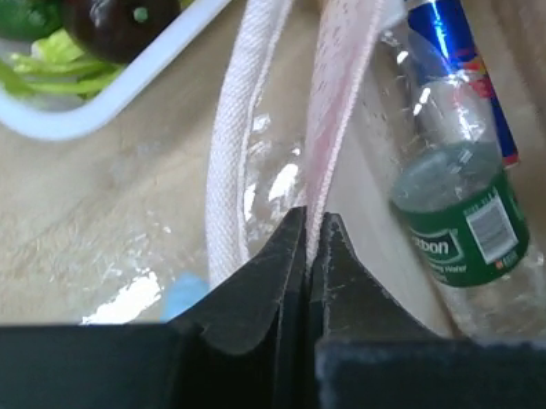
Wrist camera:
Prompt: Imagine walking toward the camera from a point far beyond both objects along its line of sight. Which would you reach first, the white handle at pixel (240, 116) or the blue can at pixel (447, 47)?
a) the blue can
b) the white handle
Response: a

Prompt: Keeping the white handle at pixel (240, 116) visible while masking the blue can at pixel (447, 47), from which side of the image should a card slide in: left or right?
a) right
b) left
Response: a

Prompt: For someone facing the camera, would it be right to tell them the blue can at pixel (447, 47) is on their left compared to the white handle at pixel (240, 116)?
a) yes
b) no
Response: a

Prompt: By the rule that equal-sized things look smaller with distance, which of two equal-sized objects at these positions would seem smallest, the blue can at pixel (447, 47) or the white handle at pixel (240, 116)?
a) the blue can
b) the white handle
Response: a

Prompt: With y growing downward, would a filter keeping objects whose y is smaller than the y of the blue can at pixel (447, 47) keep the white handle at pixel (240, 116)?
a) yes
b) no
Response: b

